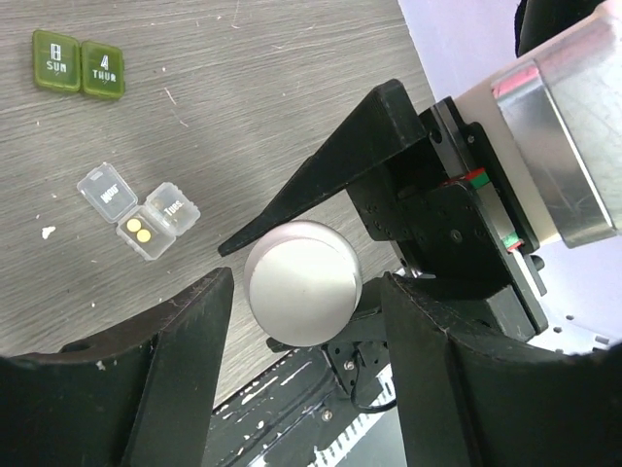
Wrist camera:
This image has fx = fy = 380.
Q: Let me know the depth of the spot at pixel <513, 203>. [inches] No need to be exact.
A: 5
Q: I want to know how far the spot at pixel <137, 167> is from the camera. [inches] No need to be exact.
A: 12
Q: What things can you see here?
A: Green pill compartments, clear pill compartments, yellow pills, a round white object, black gripper parts, a white and silver machine, a wood-grain surface
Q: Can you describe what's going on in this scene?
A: A round white object sits between black gripper parts above a grey wood-grain surface. Green and clear pill compartments lie on the surface to the left, and one of the clear ones is open with yellow pills inside. Part of a white and silver machine comes in from the right.
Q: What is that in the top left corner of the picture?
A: It's a pair of green pill organizer compartments sitting side by side.
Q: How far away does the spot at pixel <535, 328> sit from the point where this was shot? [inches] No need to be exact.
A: 5
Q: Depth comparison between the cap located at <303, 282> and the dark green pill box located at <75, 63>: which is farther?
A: dark green pill box
